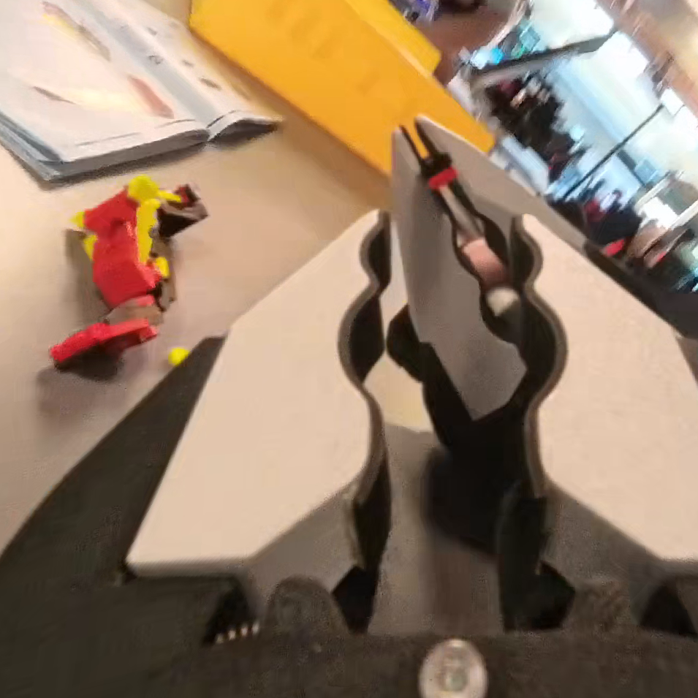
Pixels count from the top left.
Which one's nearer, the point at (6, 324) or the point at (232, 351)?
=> The point at (232, 351)
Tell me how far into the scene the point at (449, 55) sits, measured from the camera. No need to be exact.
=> 69 inches
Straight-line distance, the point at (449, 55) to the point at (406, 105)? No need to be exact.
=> 57 inches
